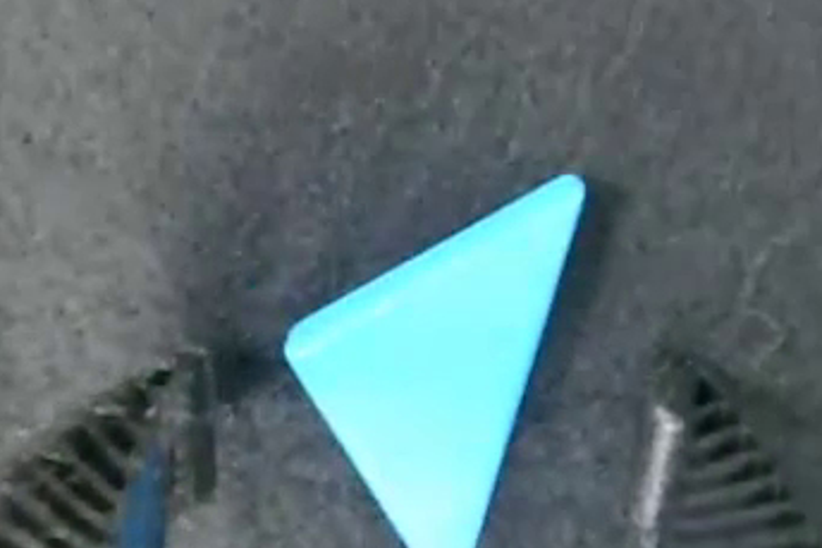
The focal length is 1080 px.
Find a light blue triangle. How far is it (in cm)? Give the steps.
Position in the image: (448, 367)
Edges: (301, 319), (523, 394)
Size in pixels = √((523 - 301)² + (394 - 319)²) = 234 px
Actual size ≈ 2.4 cm
Depth = focal length × actual size / size in pixels = 1080 × 2.4 / 234 = 11.1 cm
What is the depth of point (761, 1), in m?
0.103
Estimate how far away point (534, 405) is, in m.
0.116
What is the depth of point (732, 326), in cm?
11.2
